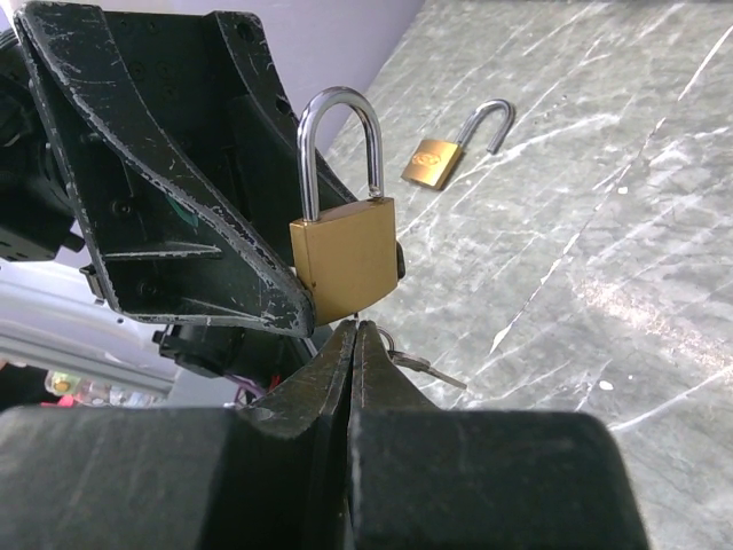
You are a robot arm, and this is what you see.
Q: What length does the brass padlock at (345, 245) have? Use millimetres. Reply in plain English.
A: My estimate is 64 mm.
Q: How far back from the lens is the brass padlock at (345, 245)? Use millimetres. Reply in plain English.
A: Estimated at 131 mm.
